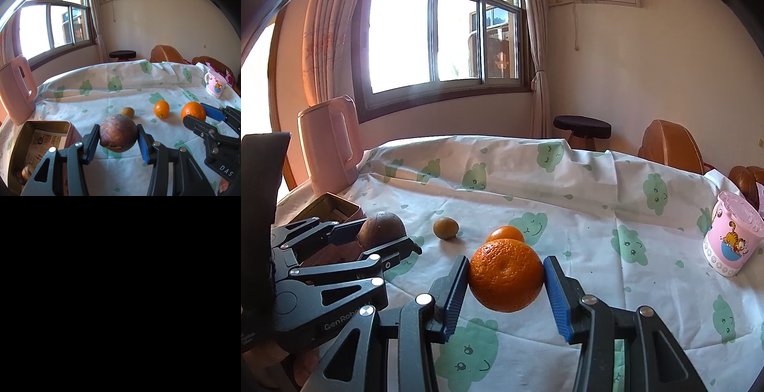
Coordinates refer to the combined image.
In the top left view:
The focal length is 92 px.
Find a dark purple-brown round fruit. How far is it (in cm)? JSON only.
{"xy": [118, 132], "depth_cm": 9.0}
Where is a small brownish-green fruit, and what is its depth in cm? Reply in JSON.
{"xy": [127, 112], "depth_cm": 17.9}
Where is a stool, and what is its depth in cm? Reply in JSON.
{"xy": [122, 54], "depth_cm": 169.3}
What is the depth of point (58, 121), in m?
0.131
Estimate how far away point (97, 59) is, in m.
2.008
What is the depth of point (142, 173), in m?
0.103
